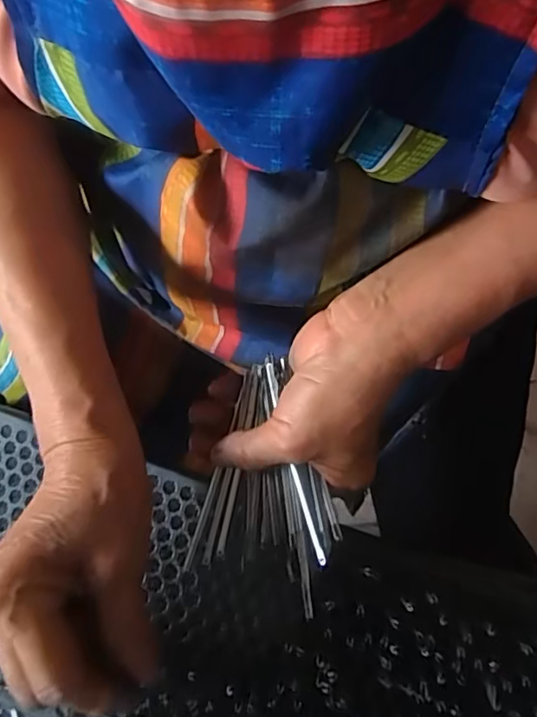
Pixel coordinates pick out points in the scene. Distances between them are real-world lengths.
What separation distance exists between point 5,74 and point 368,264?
20.1 centimetres

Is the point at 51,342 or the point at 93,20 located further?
the point at 51,342

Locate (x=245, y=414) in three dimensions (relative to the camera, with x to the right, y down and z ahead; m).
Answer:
(-0.013, 0.032, 0.331)

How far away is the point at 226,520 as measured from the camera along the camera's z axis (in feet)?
1.063

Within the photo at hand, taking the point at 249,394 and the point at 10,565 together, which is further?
the point at 249,394

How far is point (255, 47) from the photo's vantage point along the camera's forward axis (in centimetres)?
15.4

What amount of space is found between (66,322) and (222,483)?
125mm

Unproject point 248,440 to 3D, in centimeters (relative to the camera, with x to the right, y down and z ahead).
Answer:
(-1.0, 4.2, 30.1)

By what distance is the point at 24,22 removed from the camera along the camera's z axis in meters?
0.204

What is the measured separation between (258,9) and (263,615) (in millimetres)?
311

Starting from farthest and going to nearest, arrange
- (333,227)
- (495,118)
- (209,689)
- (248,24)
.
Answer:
(209,689), (333,227), (495,118), (248,24)

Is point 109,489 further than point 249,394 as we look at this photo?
No

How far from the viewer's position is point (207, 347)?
1.494 feet

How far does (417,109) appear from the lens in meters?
0.195

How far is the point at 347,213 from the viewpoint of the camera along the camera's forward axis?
27.7 cm

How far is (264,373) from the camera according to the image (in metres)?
0.331

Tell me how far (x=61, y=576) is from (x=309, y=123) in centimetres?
21.2

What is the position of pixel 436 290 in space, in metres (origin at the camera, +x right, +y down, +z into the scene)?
(0.084, -0.034, 0.270)

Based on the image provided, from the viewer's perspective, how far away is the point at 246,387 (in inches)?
13.13

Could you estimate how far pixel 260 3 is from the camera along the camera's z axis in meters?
0.140

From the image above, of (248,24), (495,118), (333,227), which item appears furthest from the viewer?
(333,227)

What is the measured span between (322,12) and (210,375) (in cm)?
39.8

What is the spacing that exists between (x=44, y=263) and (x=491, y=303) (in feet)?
0.773
